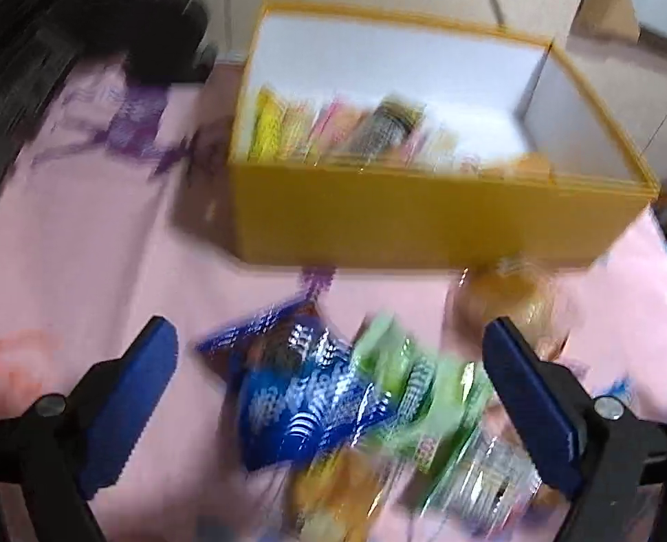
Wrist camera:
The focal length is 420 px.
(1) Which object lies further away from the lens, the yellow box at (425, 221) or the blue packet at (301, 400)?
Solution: the yellow box
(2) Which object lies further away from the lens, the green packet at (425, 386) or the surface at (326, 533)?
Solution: the green packet at (425, 386)
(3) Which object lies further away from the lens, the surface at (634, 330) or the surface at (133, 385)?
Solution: the surface at (634, 330)
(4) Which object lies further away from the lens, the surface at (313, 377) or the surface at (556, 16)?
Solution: the surface at (556, 16)
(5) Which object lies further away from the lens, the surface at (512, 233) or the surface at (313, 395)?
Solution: the surface at (512, 233)
